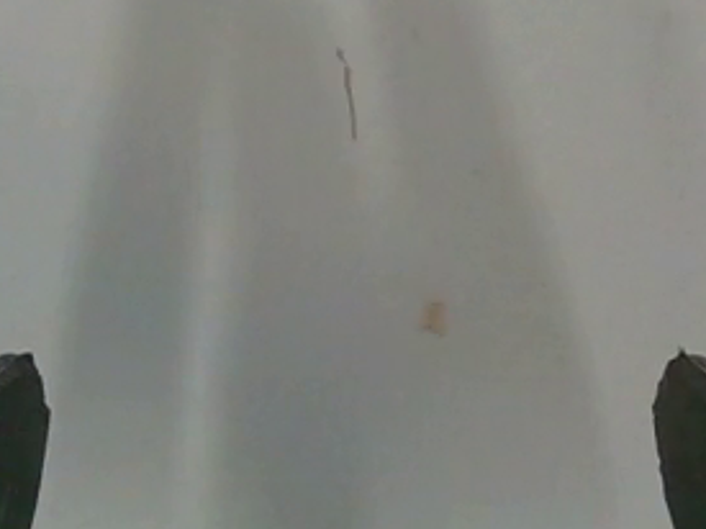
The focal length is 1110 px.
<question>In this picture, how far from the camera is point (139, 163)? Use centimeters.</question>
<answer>25 centimeters</answer>
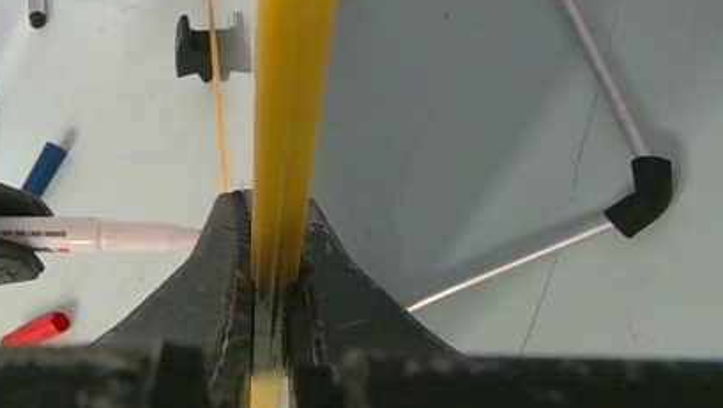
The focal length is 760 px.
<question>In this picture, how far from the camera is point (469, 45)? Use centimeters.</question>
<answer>29 centimeters</answer>
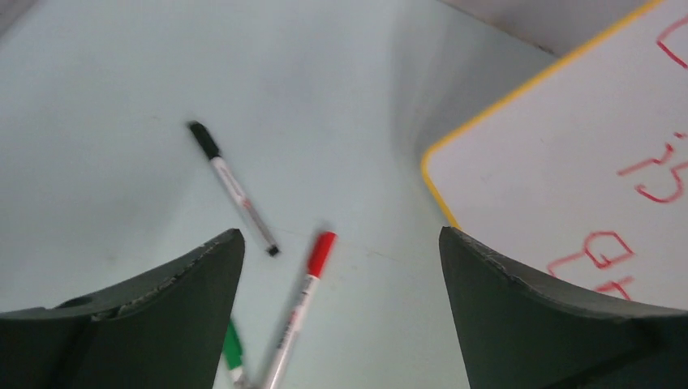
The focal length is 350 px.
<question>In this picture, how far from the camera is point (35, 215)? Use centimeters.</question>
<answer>26 centimeters</answer>
